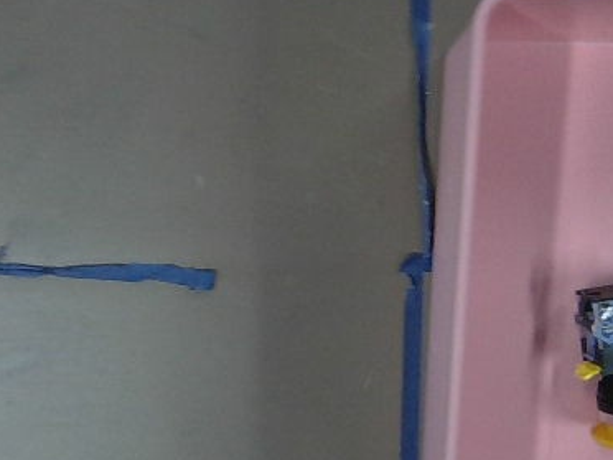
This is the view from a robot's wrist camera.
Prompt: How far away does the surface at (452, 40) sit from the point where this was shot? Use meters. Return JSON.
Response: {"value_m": 0.375}

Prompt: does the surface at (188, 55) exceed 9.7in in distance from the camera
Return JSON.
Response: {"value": true}

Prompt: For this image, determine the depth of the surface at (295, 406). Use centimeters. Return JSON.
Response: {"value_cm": 40.0}

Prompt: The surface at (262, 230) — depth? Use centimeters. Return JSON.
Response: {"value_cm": 38.8}

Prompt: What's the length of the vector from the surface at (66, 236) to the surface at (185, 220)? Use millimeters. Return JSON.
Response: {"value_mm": 61}

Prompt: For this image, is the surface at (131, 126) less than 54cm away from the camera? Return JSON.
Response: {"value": true}

